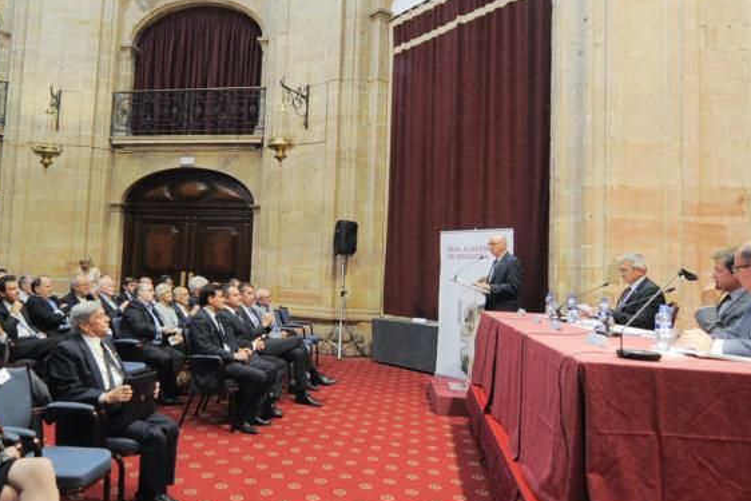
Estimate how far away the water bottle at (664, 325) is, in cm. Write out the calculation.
Edge pixels: (662, 304), (666, 351)
Actual size ≈ 20.1 cm
Apparent size = √((666 - 662)² + (351 - 304)²) = 47 px
Focal length ≈ 650 px
Distance = focal length · actual size / apparent size = 650 · 20.1 / 47 = 278.0 cm
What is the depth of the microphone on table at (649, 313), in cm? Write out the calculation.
Edge pixels: (681, 268), (636, 358)
Actual size ≈ 35.7 cm
Apparent size = √((681 - 636)² + (358 - 268)²) = 101 px
Distance = focal length · actual size / apparent size = 650 · 35.7 / 101 = 229.8 cm
